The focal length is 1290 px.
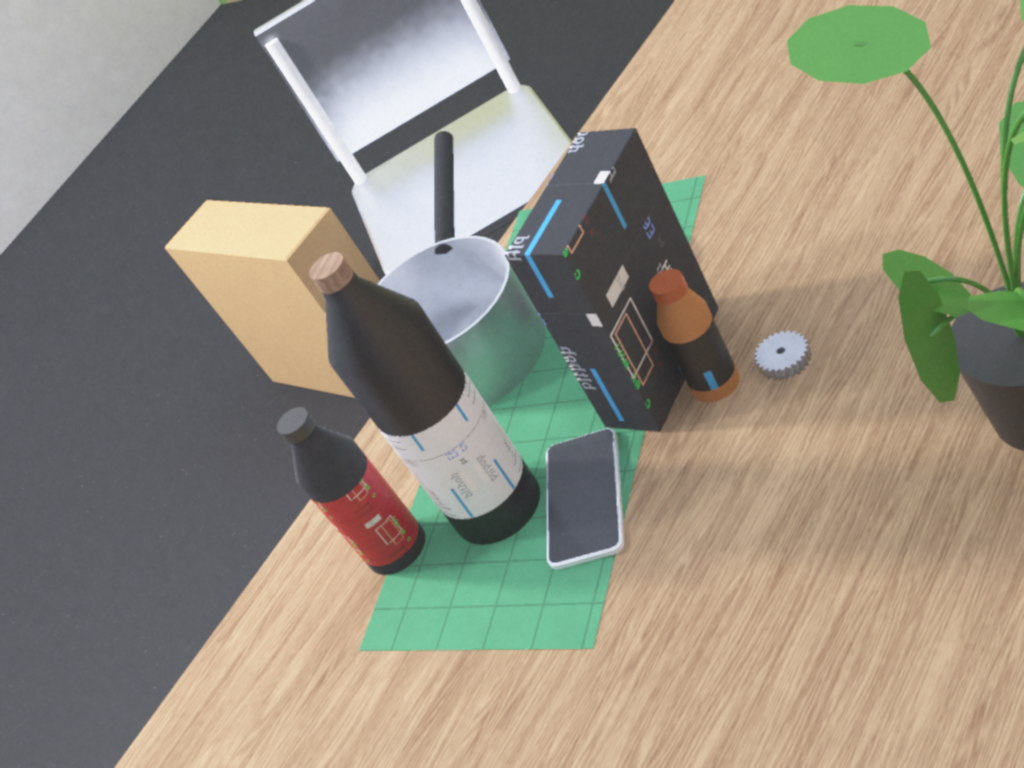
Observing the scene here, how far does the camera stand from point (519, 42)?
153.09 inches

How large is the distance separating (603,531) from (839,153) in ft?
1.638

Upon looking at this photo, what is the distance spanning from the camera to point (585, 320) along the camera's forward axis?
1087mm

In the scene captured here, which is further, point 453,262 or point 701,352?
point 453,262

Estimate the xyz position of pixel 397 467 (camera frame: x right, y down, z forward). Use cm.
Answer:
(-11.5, 8.4, 129.7)

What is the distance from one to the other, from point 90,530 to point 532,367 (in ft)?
7.010

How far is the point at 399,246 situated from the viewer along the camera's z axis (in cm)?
251.7

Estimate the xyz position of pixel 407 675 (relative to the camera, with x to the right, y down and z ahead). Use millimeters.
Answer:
(-89, 249, 1106)

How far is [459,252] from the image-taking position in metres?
1.366

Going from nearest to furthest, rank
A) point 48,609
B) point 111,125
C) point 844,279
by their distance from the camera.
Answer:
point 844,279
point 48,609
point 111,125

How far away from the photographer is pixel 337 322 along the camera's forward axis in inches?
39.97

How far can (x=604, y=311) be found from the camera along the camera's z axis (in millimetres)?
1084

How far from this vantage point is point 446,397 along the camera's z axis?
41.80 inches

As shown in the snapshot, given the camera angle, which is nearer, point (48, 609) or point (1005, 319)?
point (1005, 319)

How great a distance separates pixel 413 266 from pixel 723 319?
1.121ft

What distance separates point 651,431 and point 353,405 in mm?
1908

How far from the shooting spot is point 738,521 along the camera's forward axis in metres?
1.064
